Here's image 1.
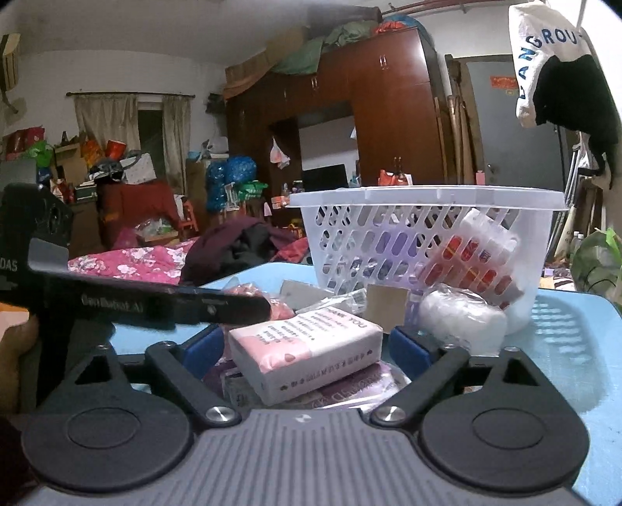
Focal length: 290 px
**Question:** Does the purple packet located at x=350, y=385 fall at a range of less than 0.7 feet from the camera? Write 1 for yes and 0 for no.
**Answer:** 1

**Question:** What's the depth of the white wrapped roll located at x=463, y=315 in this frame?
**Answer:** about 0.6 feet

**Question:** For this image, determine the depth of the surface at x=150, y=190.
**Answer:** about 9.3 feet

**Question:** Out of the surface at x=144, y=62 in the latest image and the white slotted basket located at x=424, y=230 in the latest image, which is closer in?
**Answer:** the white slotted basket located at x=424, y=230 in the latest image

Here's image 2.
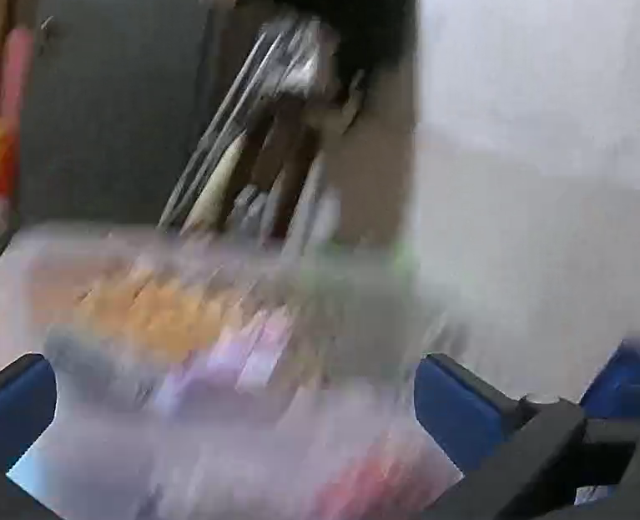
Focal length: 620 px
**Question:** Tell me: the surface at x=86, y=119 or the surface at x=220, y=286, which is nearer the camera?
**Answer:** the surface at x=220, y=286

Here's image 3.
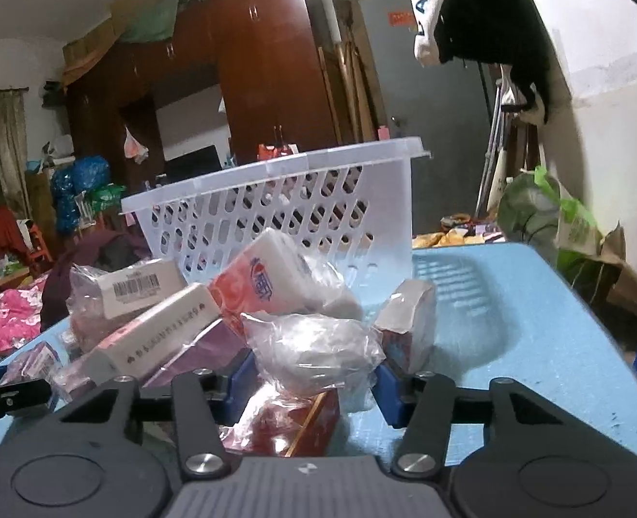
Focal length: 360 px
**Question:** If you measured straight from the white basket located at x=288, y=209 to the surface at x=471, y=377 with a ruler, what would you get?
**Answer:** about 0.6 feet

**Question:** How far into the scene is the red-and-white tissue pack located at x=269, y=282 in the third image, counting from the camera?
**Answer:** about 0.7 feet

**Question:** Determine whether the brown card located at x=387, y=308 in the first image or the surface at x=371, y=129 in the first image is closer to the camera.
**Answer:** the brown card located at x=387, y=308 in the first image

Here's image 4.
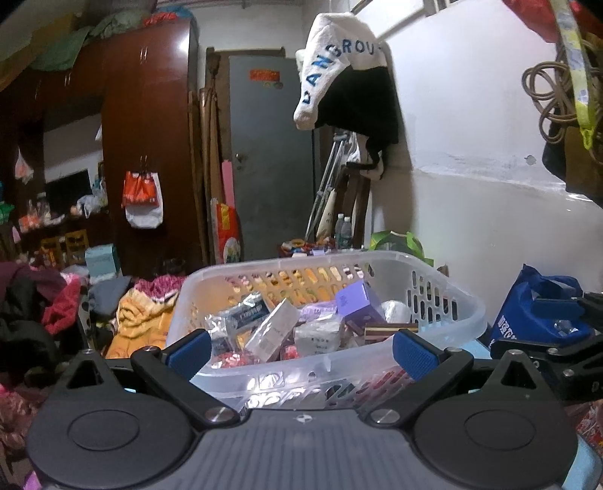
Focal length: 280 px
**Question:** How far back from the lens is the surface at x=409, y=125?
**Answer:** about 3.5 feet

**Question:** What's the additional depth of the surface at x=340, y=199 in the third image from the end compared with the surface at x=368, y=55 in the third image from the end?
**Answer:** about 0.8 feet

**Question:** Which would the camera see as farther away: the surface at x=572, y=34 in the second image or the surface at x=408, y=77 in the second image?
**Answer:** the surface at x=408, y=77 in the second image

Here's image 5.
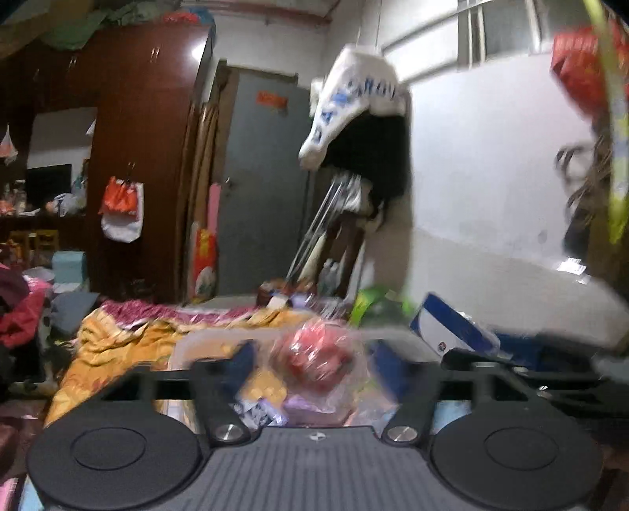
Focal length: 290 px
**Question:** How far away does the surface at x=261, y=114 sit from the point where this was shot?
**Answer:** about 7.3 feet

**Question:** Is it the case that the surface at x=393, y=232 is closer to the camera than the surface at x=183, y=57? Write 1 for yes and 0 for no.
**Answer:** 1

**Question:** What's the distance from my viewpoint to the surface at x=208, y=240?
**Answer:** about 7.6 feet

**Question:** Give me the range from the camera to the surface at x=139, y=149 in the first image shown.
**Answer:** about 10.0 feet

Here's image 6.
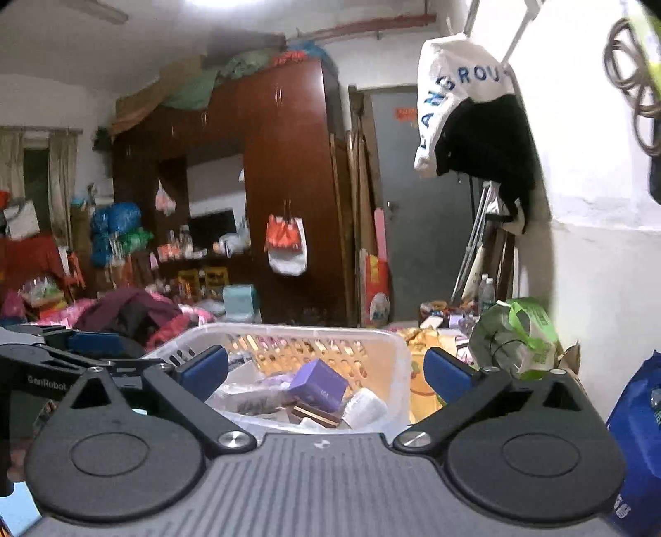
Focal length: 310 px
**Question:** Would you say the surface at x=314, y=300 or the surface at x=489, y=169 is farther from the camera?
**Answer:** the surface at x=314, y=300

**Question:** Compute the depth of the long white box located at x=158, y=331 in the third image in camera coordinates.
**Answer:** about 0.5 feet

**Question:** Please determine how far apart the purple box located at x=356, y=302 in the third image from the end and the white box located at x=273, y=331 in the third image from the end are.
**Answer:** about 0.3 feet

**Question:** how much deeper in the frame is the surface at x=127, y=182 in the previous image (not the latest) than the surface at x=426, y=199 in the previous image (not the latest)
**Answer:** about 2.3 feet

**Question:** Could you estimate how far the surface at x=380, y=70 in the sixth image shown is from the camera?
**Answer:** about 8.1 feet

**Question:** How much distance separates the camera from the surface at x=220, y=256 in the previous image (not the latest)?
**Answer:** about 8.2 feet

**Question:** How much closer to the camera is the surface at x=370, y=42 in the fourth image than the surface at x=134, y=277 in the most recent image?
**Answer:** 5.4 feet

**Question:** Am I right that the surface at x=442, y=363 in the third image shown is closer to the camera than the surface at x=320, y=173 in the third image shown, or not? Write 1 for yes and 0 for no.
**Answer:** 1

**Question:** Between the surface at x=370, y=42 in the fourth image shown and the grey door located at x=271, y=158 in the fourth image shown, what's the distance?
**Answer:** about 5.2 feet

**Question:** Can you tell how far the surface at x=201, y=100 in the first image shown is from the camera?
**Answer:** about 11.7 feet

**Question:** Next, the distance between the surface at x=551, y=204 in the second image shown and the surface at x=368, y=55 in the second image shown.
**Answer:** about 1.9 feet

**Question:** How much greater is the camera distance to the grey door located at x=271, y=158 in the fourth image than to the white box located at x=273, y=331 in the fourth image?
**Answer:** about 7.1 feet

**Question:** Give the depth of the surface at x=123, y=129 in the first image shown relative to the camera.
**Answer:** about 9.4 feet

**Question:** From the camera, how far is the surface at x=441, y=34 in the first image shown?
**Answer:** about 6.8 feet

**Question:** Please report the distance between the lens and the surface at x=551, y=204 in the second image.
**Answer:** about 3.2 feet

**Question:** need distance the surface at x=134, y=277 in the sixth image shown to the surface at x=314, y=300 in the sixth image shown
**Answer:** about 6.1 feet

